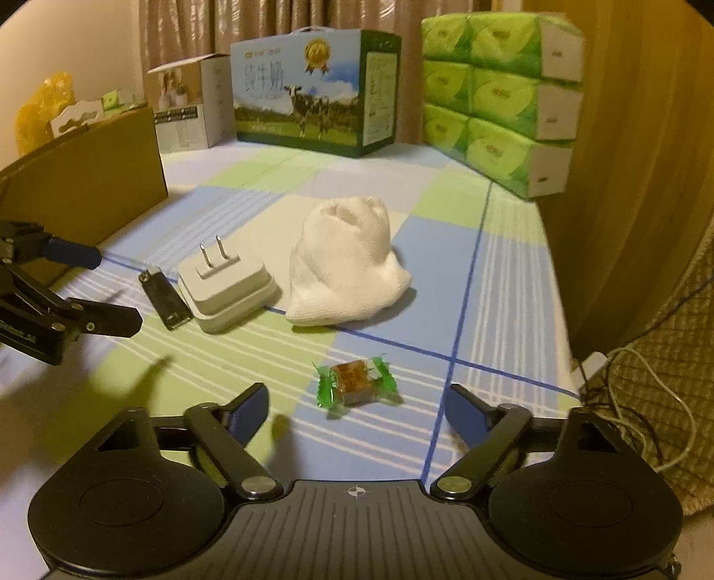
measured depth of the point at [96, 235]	29.4cm
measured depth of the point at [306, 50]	38.1cm
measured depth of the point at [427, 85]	46.7cm
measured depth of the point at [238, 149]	51.8cm
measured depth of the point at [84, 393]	16.7cm
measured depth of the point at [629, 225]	47.2cm
